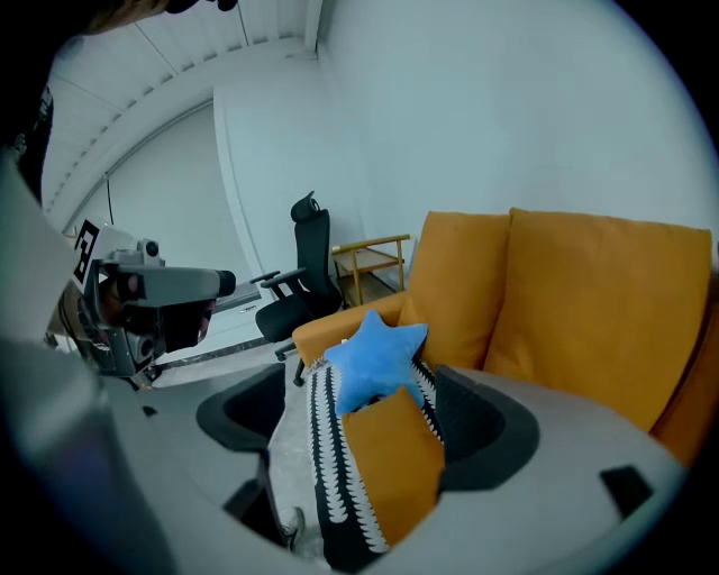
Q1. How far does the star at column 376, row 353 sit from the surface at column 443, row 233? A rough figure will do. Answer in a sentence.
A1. The star at column 376, row 353 lies at a distance from the surface at column 443, row 233 of about 16 inches.

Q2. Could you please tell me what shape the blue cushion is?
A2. The blue cushion is shaped like a star.

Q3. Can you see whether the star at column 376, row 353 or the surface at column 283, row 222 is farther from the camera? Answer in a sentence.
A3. Measured from the camera, the farther of the star at column 376, row 353 and the surface at column 283, row 222 is the surface at column 283, row 222.

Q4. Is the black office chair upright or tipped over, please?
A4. Standing upright

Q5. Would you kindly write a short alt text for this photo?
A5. A wide-angle view past a gripper shows an orange sofa with cushions and a patterned black-and-white fabric, with a black office chair in the background.

